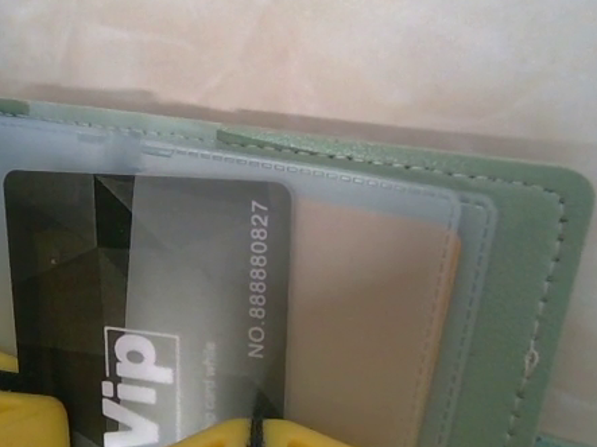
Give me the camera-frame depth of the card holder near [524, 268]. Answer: 7.9 centimetres
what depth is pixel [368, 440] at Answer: 8.8 centimetres
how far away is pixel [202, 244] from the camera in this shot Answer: 8.8 centimetres
